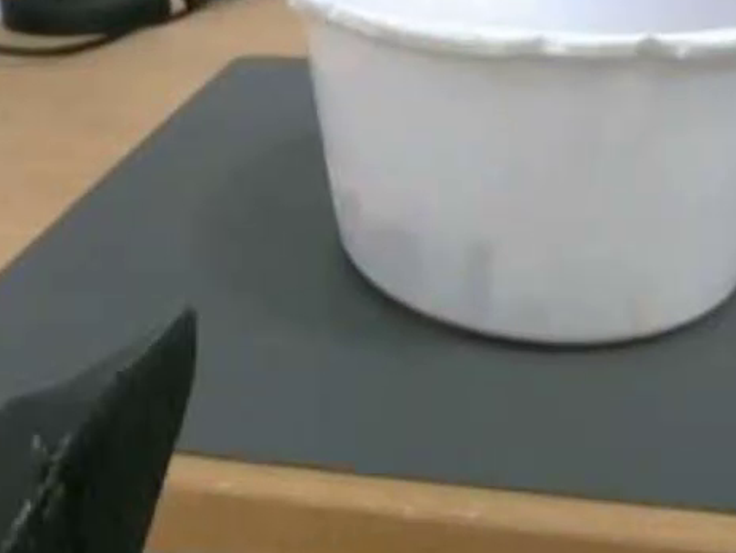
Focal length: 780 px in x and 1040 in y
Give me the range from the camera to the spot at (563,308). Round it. About 29 cm
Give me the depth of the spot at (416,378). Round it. About 29 cm
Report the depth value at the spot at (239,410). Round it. About 28 cm
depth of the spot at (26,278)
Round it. About 36 cm
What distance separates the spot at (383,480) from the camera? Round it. About 25 cm
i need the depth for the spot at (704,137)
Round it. About 27 cm
